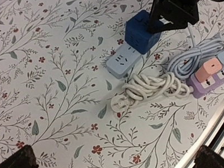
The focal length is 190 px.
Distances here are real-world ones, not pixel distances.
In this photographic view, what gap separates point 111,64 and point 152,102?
11.7cm

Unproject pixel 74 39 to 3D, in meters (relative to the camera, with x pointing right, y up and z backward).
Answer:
(-0.095, 0.113, -0.460)

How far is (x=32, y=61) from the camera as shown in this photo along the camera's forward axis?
1.434 feet

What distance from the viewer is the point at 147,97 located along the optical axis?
0.378 metres

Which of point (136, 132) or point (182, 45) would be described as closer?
point (136, 132)

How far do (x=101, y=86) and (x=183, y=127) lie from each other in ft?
0.633

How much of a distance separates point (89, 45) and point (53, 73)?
0.111 meters

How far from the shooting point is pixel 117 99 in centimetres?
34.2

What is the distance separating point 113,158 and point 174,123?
138 millimetres

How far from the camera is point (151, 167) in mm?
330

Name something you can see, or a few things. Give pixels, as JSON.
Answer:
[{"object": "grey-blue cord", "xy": [196, 54]}]

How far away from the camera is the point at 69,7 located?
1.668ft

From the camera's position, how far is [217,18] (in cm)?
47.5

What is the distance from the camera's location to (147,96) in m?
0.374

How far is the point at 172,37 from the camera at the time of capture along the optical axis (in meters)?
0.450

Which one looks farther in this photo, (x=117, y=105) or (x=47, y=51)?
(x=47, y=51)

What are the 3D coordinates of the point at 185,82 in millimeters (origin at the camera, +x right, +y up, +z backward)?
(161, 0, -392)

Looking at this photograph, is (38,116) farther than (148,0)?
No
